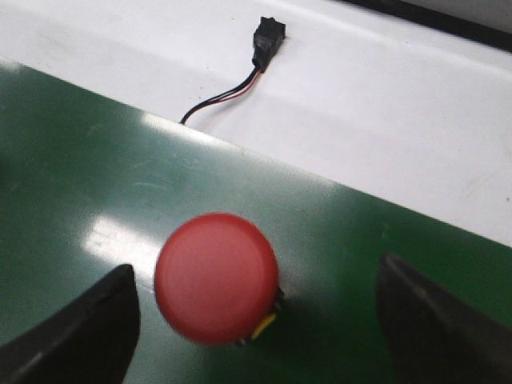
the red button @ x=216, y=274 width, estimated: 0.033 m
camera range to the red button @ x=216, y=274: 0.105 m
